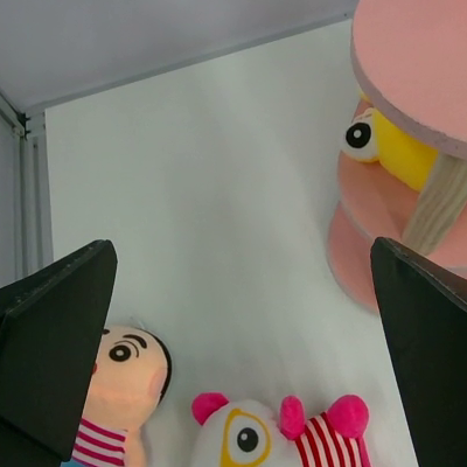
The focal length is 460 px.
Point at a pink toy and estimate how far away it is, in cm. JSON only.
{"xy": [241, 437], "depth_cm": 42.5}
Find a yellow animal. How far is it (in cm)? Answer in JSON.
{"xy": [374, 139], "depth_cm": 38.7}
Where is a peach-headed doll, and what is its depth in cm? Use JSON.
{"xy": [132, 369], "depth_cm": 46.7}
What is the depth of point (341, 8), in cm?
80.9
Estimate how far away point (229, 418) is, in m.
0.443
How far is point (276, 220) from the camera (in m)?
0.623
